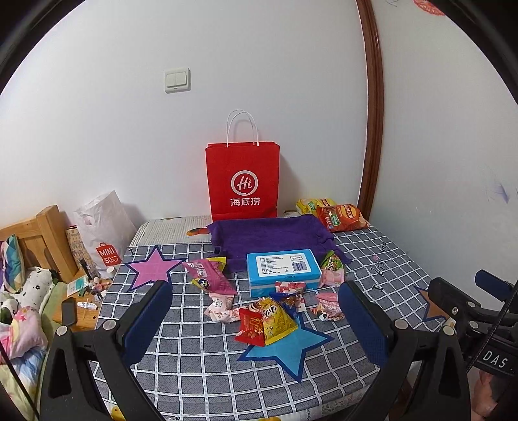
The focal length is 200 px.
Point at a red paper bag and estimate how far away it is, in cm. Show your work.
Pixel: (242, 171)
Edge pixels: (206, 166), (279, 162)
Apparent size = sqrt((279 - 206)^2 + (166 - 162)^2) = 73 px
Physical size ≈ 22.3 cm
Distance from the camera = focal length * physical size / apparent size = 200 * 22.3 / 73 = 61.1 cm
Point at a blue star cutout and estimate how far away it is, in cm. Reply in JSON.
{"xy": [288, 351], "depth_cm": 29.5}
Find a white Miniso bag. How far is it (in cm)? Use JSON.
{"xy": [106, 230], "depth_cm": 54.3}
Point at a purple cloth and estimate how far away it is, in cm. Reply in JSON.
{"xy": [236, 239], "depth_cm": 60.5}
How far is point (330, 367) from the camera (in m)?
0.260
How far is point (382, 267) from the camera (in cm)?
47.6
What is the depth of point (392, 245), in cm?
57.2
